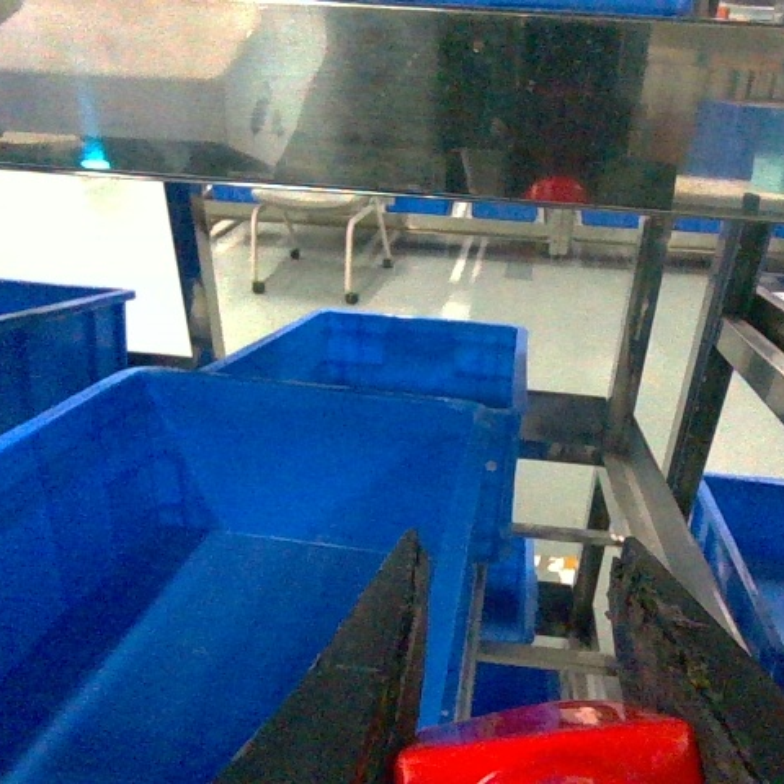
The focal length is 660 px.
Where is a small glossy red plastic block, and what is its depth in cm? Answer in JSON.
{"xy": [554, 742], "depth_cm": 6.8}
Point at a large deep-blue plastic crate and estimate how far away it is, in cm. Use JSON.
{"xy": [43, 342], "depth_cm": 86.9}
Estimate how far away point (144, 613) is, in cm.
52.7
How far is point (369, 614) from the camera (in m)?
0.08
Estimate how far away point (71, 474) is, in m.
0.50
